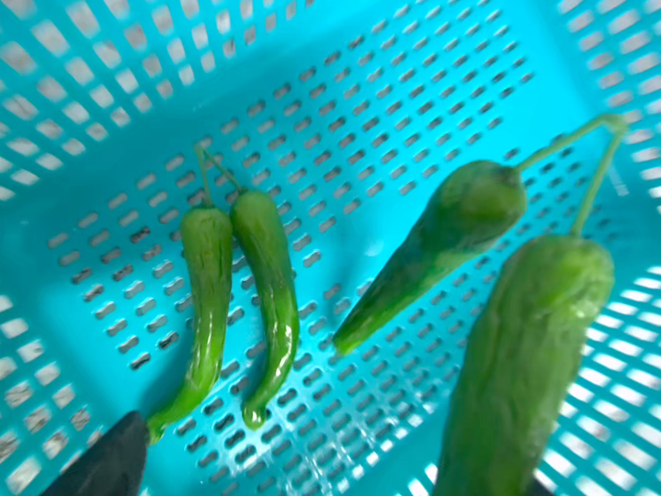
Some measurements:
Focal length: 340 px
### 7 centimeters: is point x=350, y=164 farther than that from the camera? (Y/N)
Y.

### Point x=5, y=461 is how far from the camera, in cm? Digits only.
10.3

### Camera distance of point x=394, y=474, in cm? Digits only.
18.0

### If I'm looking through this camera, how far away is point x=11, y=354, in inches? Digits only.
4.6

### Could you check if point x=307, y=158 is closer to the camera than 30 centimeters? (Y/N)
Y.

